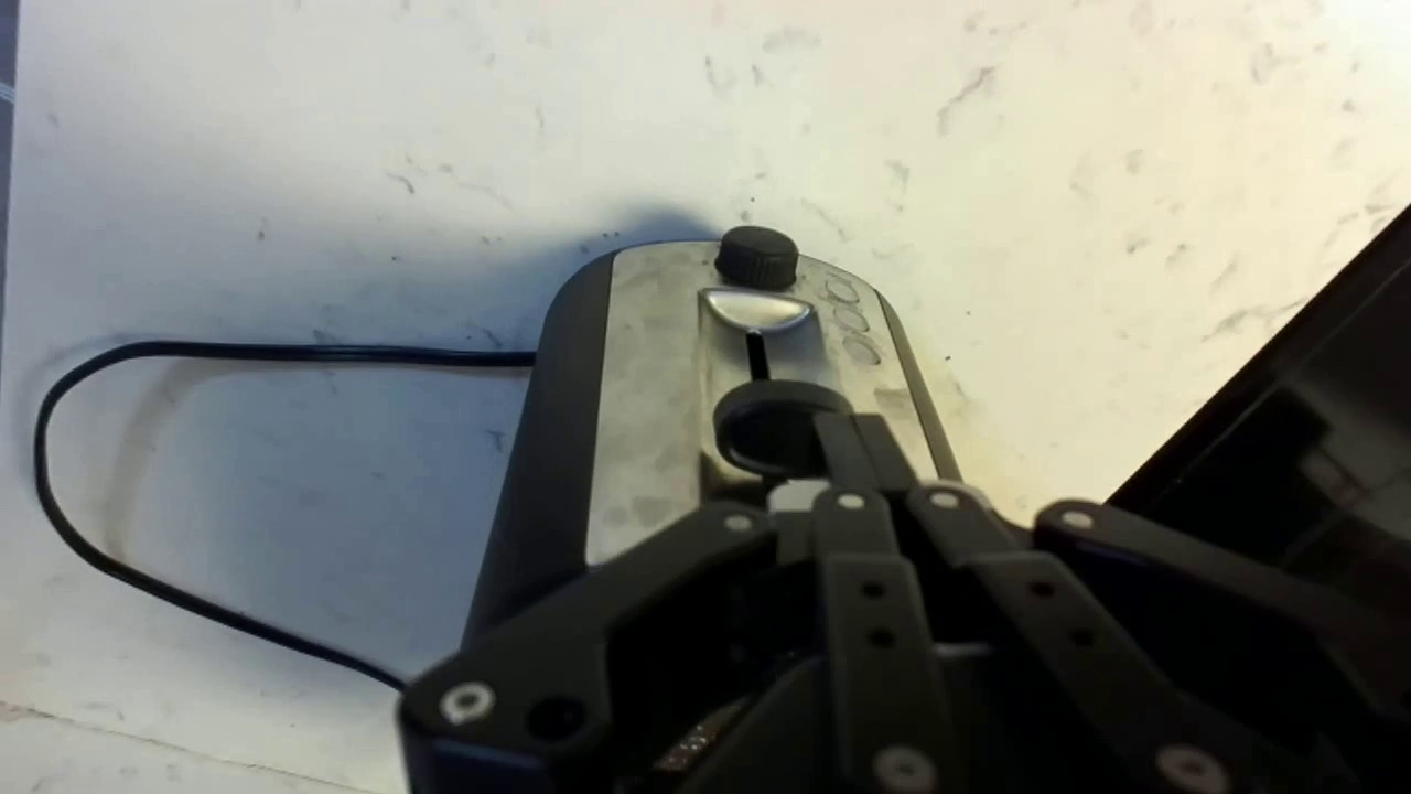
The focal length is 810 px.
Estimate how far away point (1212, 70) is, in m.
0.289
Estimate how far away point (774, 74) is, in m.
0.286
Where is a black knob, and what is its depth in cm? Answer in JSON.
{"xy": [756, 263], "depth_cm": 27.0}
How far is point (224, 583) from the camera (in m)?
0.417
